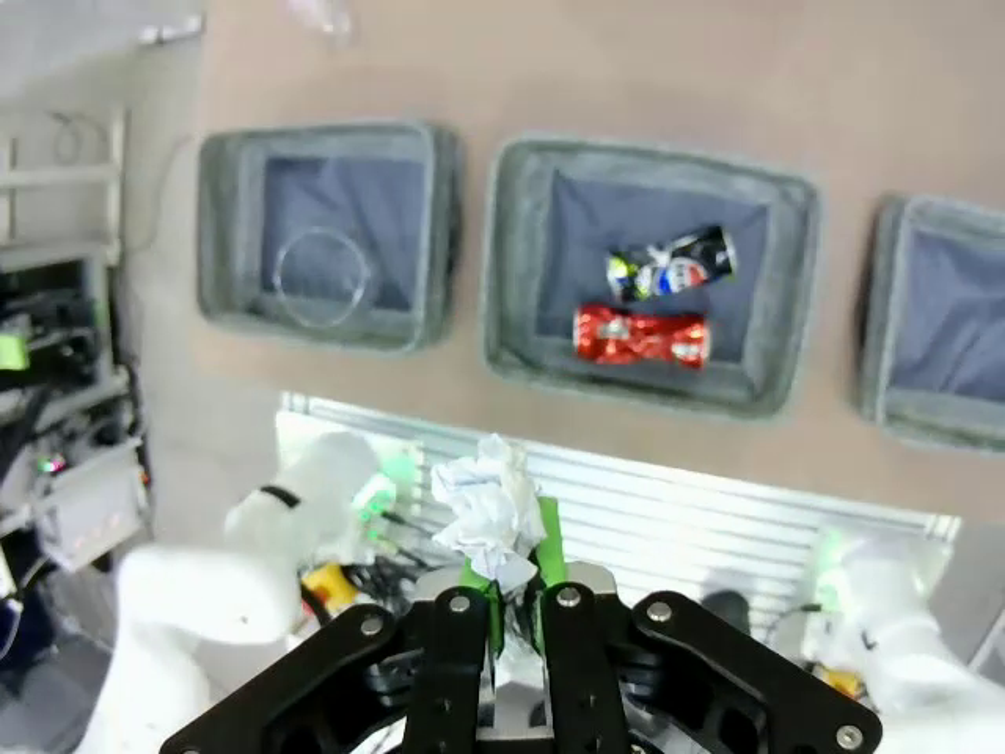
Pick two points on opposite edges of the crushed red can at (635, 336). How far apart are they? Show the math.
Actual size ≈ 12.2 cm
Edges: (574, 333), (709, 340)
Size in pixels = √((709 − 574)² + (340 − 333)²) = 135 px
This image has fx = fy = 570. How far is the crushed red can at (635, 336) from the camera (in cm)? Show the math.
Distance from the camera = focal length × actual size ÷ size in pixels = 570 × 12.2 ÷ 135 = 51.5 cm
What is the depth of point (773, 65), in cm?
43.8
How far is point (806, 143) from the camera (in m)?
0.453
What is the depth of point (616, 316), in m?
0.514
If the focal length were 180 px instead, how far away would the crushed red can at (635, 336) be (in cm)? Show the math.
Distance from the camera = focal length × actual size ÷ size in pixels = 180 × 12.2 ÷ 135 = 16.3 cm
